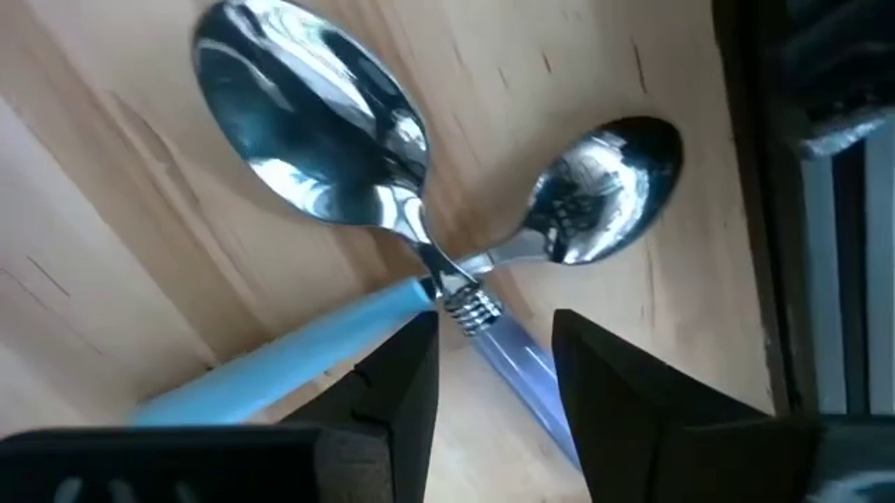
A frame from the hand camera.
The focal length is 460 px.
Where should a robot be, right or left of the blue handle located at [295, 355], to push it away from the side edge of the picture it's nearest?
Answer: left
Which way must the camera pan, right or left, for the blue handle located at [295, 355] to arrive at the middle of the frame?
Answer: left
